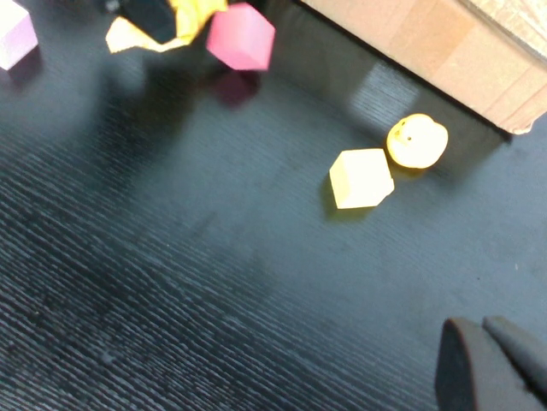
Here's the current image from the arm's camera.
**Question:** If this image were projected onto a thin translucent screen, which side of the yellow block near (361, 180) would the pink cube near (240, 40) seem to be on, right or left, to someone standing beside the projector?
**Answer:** left

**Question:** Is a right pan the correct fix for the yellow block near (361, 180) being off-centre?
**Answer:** yes

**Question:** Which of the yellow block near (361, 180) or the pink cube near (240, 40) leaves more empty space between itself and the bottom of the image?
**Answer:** the pink cube

